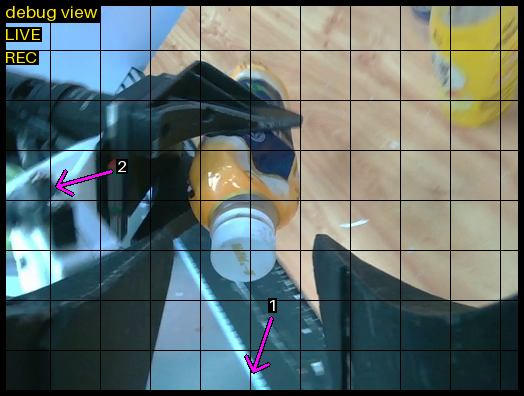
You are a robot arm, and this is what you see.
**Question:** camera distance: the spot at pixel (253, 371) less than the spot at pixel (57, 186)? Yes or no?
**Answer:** No

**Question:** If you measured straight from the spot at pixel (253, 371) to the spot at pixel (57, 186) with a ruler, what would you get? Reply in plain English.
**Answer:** The spot at pixel (253, 371) and the spot at pixel (57, 186) are 17.0 inches apart.

